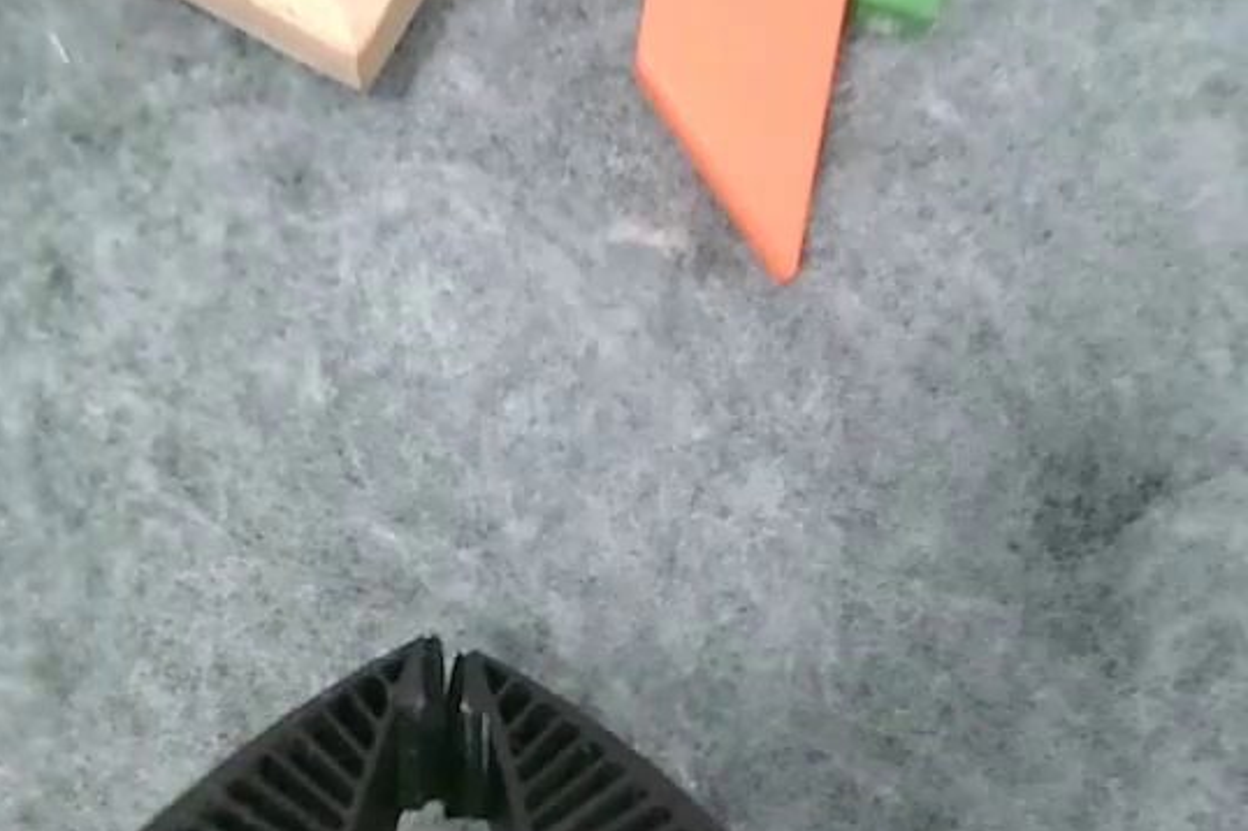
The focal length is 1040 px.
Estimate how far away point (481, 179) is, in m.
0.159
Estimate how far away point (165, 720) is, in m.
0.151
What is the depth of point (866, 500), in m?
0.158
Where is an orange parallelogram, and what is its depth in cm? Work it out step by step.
Position in the image: (750, 70)
Edges: (641, 87), (824, 118)
Apparent size = √((824 - 641)² + (118 - 87)²) = 186 px
Physical size ≈ 2.7 cm
Distance from the camera = focal length · physical size / apparent size = 1040 · 2.7 / 186 = 15.1 cm
